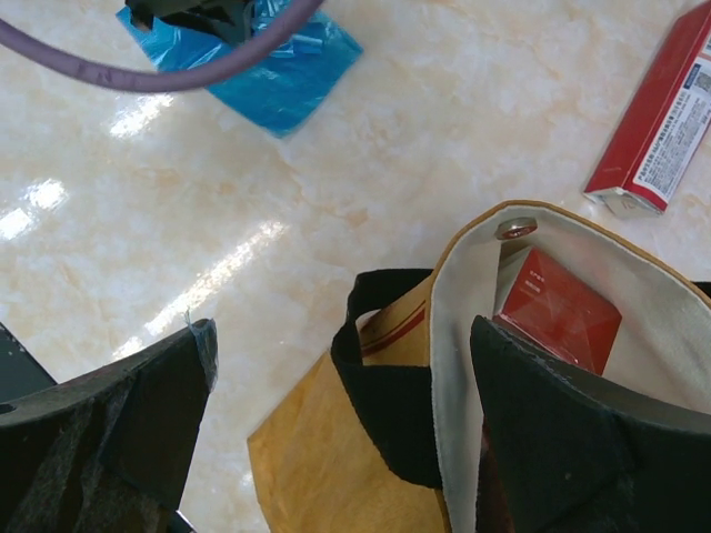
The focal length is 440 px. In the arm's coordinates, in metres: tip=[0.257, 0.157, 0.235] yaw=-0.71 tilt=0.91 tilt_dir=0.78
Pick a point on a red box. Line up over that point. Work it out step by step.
Red box: at (660, 132)
Where the gripper would land: (320, 301)
Offset right in the image ≈ 0.266 m
Offset up in the image ≈ 0.138 m
Image right, in the arm's axes = (cos(yaw), sin(yaw)) = (cos(-0.71), sin(-0.71)) = (0.758, -0.652)
Image up, in the arm's axes = (-sin(yaw), cos(yaw)) = (0.652, 0.758)
Move = offset right * image right + offset up * image up = 0.266 * (0.758, -0.652) + 0.138 * (0.652, 0.758) = (0.292, -0.069) m
Target = tip + move = (0.257, 0.157) + (0.292, -0.069) = (0.549, 0.088) m
Distance to move = sqrt(0.292^2 + (-0.069)^2) = 0.300 m
Already lined up (within 0.02 m)? 0.300 >= 0.02, so no
